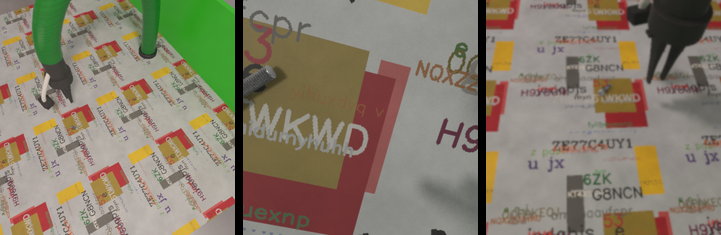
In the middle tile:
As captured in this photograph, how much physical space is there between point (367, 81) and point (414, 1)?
0.161 feet

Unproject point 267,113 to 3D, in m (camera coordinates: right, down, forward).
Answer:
(-0.054, -0.002, 0.150)

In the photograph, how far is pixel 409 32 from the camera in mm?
135

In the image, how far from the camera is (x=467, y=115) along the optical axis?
0.147m

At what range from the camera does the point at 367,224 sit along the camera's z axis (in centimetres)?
17.0

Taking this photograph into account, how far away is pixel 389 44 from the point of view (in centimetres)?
13.7

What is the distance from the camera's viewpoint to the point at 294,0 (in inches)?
5.24

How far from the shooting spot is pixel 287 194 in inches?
6.50

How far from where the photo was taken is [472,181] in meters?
0.159

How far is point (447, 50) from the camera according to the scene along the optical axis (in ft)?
0.449

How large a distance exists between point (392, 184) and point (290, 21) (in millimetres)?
113

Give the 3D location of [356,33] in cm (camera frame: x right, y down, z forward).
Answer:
(-0.2, -4.5, 13.6)

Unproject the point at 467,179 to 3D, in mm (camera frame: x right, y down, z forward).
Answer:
(70, 40, 159)

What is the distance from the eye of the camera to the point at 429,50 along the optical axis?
137 millimetres
